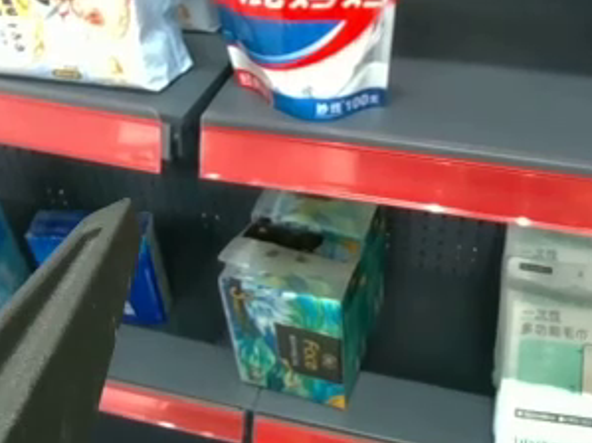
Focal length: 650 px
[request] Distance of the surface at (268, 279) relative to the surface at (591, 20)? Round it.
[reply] About 40 cm.
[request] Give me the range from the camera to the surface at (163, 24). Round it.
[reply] About 51 cm.
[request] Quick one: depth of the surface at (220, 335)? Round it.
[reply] About 82 cm.
